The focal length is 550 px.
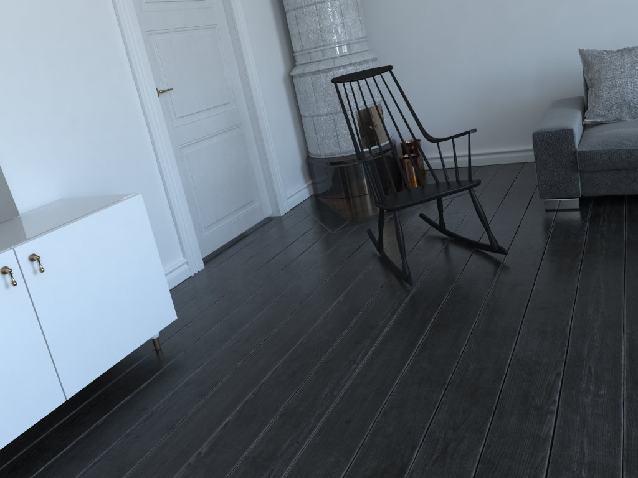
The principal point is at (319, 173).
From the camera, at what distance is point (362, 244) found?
3.29 m

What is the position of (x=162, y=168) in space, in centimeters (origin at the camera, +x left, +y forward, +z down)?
(92, 323, -3)

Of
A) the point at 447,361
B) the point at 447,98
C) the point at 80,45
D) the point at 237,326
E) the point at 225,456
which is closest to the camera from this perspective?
the point at 225,456

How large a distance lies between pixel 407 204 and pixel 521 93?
207cm

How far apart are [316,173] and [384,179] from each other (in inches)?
21.8

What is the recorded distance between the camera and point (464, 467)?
4.92ft

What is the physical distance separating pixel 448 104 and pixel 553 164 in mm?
1485

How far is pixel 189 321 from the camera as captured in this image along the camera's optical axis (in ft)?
9.05

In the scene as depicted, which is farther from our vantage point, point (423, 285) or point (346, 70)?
point (346, 70)

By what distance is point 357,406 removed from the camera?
185 centimetres

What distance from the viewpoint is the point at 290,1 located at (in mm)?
4199

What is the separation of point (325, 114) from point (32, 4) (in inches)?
86.3

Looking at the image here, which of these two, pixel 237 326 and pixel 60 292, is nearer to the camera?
pixel 60 292

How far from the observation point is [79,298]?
2.11m

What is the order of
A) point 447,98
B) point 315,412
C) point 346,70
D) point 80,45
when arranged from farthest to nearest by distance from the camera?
point 447,98, point 346,70, point 80,45, point 315,412

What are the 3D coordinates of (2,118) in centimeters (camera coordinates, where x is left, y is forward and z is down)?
(142, 247, -25)

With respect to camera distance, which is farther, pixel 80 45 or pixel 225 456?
pixel 80 45

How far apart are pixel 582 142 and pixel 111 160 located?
262 cm

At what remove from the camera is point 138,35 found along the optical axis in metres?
3.14

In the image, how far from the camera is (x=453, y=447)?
62.3 inches

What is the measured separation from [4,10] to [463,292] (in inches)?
96.5

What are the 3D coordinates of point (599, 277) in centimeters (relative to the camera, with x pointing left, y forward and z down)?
(-120, 234, 44)

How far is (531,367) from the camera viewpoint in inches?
73.1
